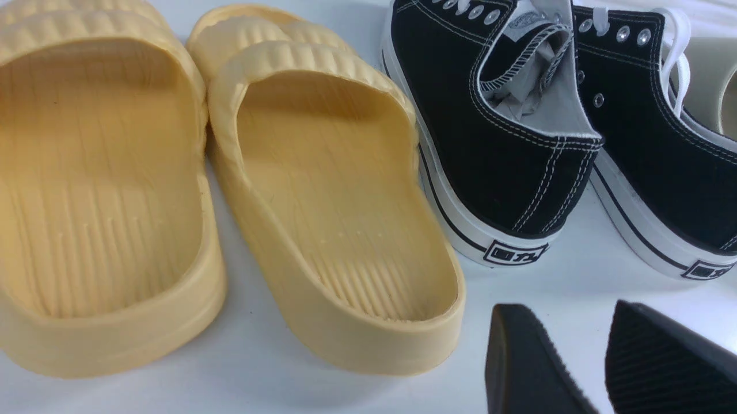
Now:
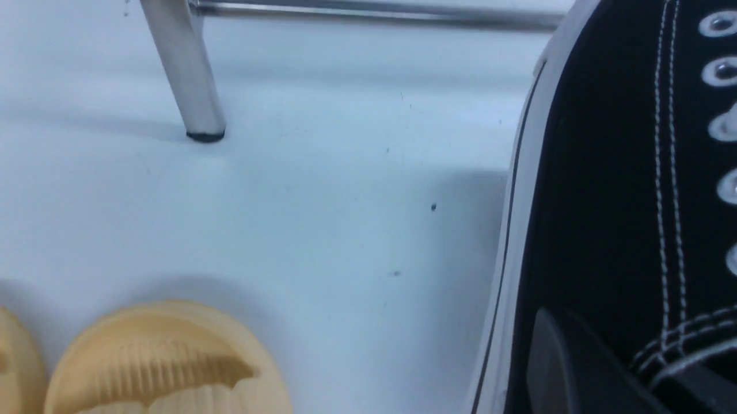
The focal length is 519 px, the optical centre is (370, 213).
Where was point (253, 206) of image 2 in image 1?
out of view
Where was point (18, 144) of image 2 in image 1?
out of view
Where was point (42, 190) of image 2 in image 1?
out of view
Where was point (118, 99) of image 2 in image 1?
out of view
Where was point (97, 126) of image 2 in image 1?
out of view
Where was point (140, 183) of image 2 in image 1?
out of view
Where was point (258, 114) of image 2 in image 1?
out of view
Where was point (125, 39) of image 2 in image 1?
out of view
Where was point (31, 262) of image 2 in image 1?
out of view
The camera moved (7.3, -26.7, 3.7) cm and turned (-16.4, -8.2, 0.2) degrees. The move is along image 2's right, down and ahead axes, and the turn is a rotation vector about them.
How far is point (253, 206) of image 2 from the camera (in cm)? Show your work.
Match in image 1: out of view, so can't triangulate
Depth ≈ 30.1 cm
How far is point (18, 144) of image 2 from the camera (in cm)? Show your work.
Match in image 1: out of view, so can't triangulate
Depth ≈ 29.8 cm
